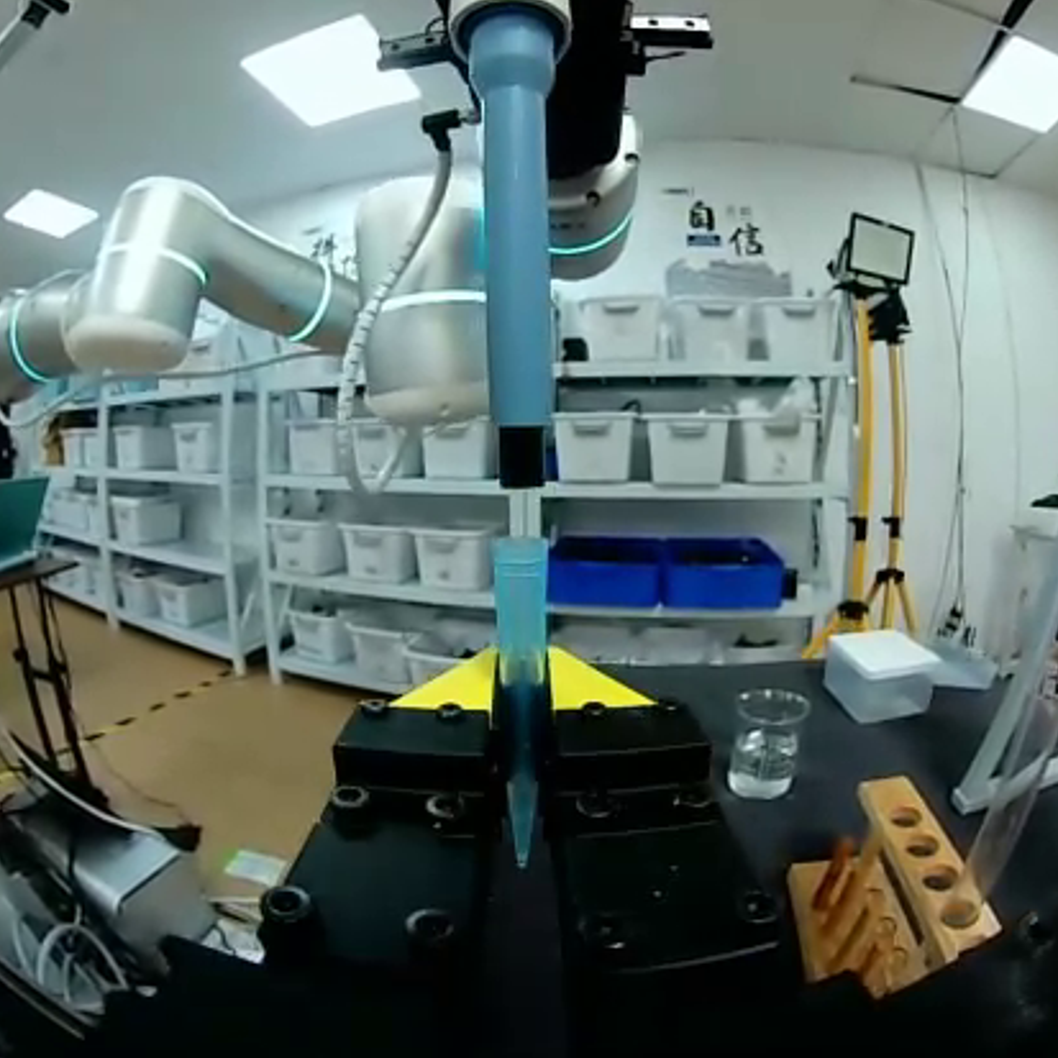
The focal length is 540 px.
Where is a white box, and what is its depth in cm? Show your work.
Pixel: (687, 441)
Edges: (651, 448), (726, 448)
Size in the image = 726 - 651 = 75 px
Actual size ≈ 24.9 cm
Depth = focal length · actual size / size in the image = 540 · 24.9 / 75 = 179.3 cm
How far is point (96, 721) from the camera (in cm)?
144.7
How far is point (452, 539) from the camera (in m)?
1.958
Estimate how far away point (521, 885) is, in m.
0.280
